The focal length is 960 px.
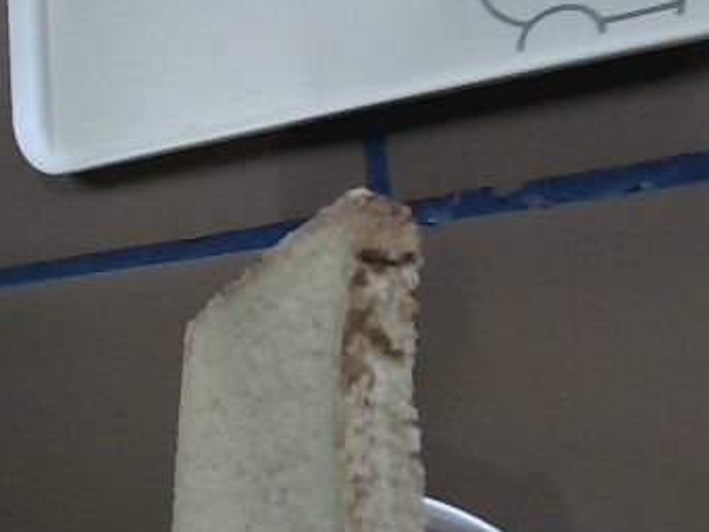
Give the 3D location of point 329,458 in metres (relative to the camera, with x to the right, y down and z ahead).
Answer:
(-0.004, 0.033, 0.167)

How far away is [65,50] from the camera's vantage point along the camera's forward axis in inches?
18.92

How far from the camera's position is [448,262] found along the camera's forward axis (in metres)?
0.365

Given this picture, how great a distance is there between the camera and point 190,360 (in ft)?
0.720

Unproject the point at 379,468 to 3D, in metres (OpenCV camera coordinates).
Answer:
(0.004, 0.033, 0.160)

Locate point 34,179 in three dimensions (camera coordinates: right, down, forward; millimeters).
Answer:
(-168, -45, 495)

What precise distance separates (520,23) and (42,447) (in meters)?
0.314

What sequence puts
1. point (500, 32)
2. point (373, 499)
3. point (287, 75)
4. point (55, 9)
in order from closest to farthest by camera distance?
point (373, 499) < point (500, 32) < point (287, 75) < point (55, 9)

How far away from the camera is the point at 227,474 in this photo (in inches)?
7.67

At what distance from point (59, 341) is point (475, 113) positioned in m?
0.247

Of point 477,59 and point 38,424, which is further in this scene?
point 38,424

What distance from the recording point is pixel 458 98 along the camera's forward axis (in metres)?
0.364

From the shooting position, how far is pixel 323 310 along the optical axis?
6.92 inches

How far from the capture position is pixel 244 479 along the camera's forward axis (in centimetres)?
18.9

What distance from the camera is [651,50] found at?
327 mm

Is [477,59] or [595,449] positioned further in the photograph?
[477,59]

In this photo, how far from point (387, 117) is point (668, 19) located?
0.111m

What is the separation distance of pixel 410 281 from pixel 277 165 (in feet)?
0.802

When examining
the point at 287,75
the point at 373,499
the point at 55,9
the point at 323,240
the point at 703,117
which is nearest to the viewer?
the point at 373,499

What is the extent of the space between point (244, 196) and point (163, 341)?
3.17 inches

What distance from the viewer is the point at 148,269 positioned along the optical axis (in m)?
0.449

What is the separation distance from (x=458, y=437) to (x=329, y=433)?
200 mm

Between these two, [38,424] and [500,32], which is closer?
[500,32]
